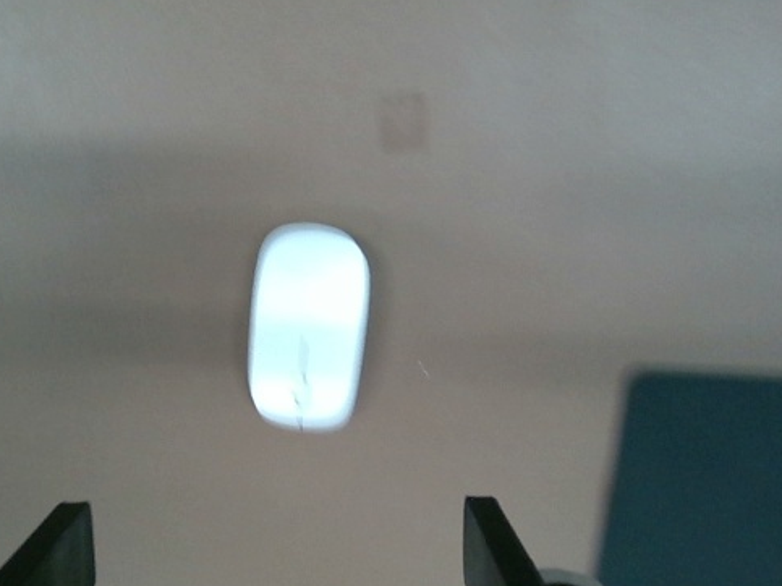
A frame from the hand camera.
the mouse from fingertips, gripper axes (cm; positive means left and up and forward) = [0, 2, 18]
